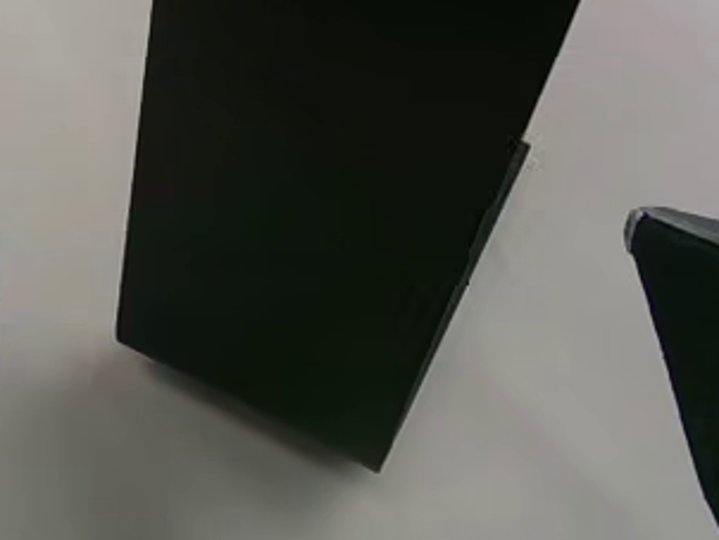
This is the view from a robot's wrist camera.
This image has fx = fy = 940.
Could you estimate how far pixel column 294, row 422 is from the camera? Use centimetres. roughly 15.0cm
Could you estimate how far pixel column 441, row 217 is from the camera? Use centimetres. roughly 11.7cm
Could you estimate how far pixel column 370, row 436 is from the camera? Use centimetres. roughly 14.7cm
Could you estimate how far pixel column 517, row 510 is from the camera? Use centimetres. roughly 16.7cm
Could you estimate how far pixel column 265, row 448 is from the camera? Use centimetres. roughly 16.8cm
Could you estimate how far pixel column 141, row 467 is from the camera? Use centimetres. roughly 16.1cm
